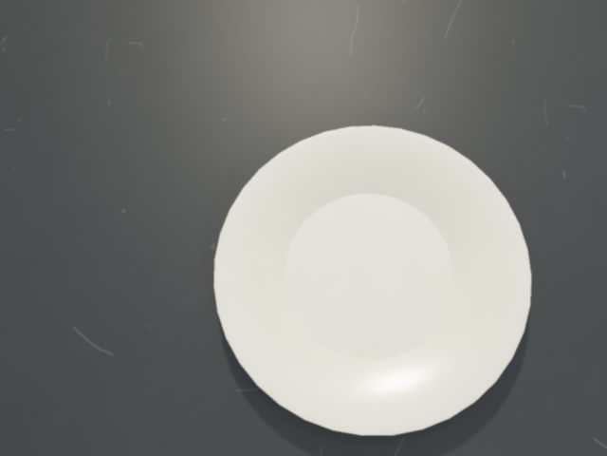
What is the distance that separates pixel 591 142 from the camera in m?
0.288

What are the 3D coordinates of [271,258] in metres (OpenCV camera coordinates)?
(-0.016, 0.015, 0.273)

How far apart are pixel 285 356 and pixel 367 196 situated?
92 mm

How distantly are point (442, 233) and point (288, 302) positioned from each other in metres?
0.084

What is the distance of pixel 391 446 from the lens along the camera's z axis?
251 millimetres

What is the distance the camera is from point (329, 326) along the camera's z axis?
265 mm

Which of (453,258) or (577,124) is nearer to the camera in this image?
(453,258)

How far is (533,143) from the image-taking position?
290 millimetres

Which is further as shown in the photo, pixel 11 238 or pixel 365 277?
pixel 11 238

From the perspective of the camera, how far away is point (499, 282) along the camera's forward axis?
0.845 ft

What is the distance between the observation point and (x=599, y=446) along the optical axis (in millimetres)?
245

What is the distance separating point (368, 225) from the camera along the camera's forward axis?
27.9cm

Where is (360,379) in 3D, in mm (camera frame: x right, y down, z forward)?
(26, 70, 252)

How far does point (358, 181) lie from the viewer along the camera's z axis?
283mm

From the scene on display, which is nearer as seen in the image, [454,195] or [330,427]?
[330,427]

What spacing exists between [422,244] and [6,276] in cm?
21.8

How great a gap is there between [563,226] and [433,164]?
73 millimetres

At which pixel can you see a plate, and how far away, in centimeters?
[372,280], 27.0 centimeters
